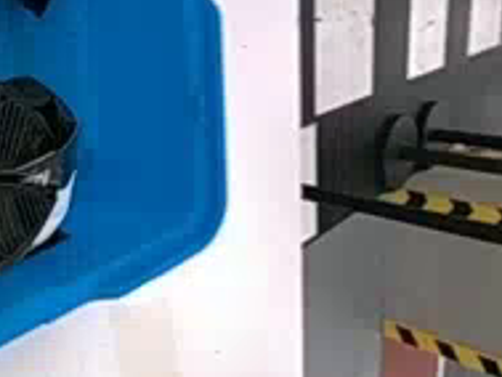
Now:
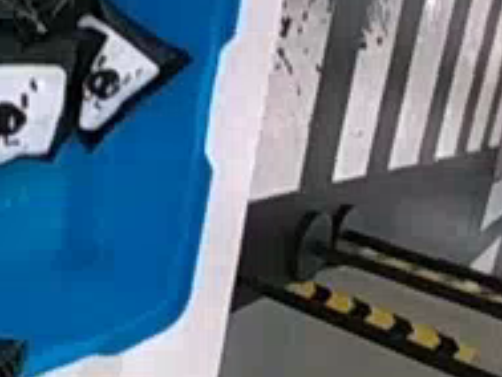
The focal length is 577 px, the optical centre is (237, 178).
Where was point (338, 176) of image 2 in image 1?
[414, 72]
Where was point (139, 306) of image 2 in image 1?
[157, 222]
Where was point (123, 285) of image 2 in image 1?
[135, 199]
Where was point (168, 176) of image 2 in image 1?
[160, 32]
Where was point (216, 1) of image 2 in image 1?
out of view
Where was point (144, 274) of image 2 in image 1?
[160, 179]
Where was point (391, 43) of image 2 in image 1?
out of view
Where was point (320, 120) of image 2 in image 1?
[383, 13]
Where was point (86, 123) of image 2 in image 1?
out of view
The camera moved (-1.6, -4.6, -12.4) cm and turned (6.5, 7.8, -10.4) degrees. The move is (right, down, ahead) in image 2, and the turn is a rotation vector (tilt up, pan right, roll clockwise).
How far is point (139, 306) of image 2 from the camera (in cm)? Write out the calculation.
In image 1: (157, 222)
Lens distortion: small
Corrected for the turn = (157, 222) rotated by (-6.5, -7.8, 10.4) degrees = (60, 267)
Parallax in x = 60 - 139 = -79 px
Pixels from centre = 60 - 237 = -177 px
Depth = (focal length × move right - pixels from centre × move ahead) / parallax = (577 × (-1.6) - (-177) × (-12.4)) / (-79) = (-923.2 - 2194.8) / (-79) = -3118 / (-79) = 39.5 cm
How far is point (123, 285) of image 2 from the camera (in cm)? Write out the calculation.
In image 1: (135, 199)
Lens distortion: small
Corrected for the turn = (135, 199) rotated by (-6.5, -7.8, 10.4) degrees = (42, 240)
Parallax in x = 42 - 123 = -81 px
Pixels from centre = 42 - 237 = -195 px
Depth = (focal length × move right - pixels from centre × move ahead) / parallax = (577 × (-1.6) - (-195) × (-12.4)) / (-81) = (-923.2 - 2418) / (-81) = -3341.2 / (-81) = 41.2 cm
